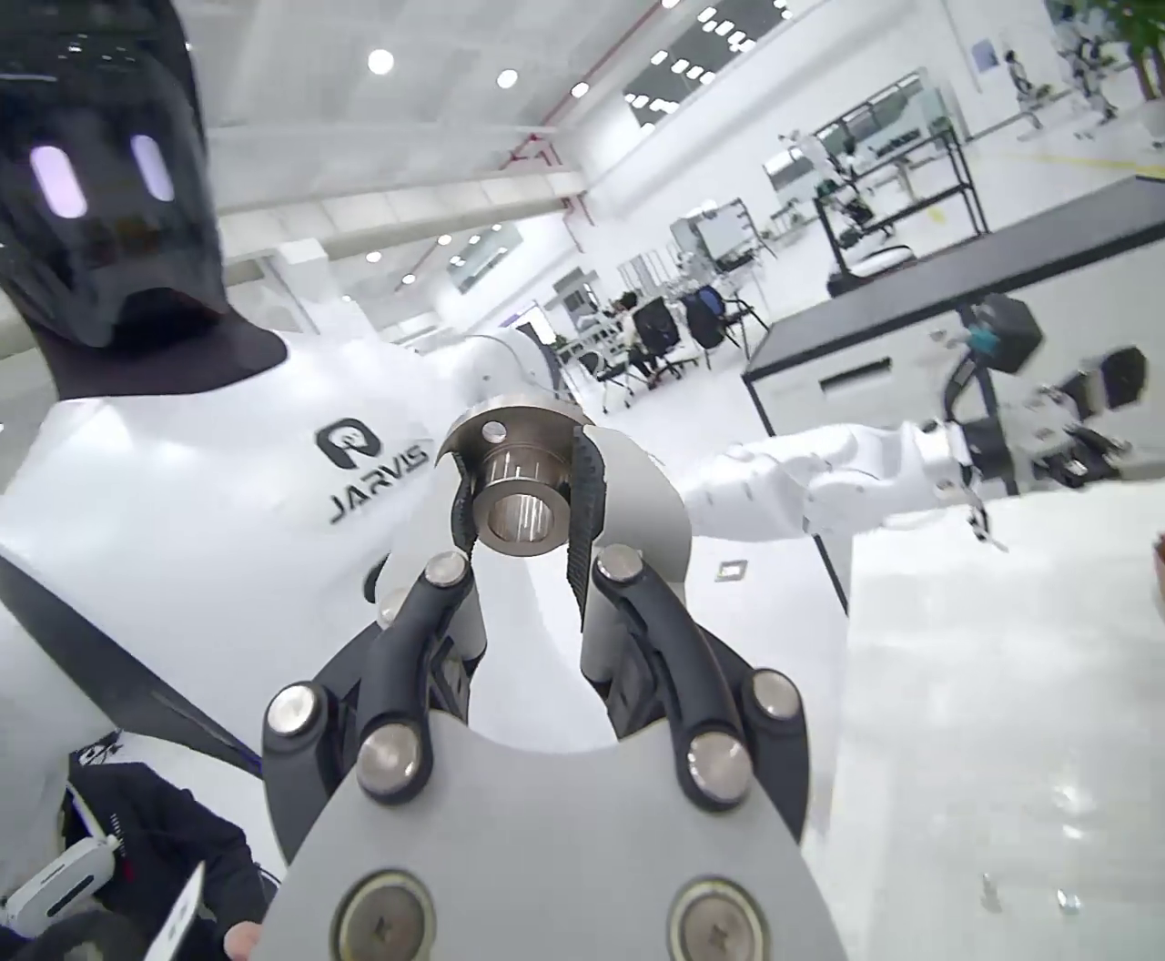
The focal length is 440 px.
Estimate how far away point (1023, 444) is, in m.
0.308
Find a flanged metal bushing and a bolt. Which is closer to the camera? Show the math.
Flanged metal bushing: pixel (515, 445), depth: about 13.7 cm
Bolt: pixel (293, 709), depth: about 6.8 cm
Depths: 6.8 < 13.7
Closer: bolt
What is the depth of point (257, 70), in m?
2.966
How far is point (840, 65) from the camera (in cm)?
362.7
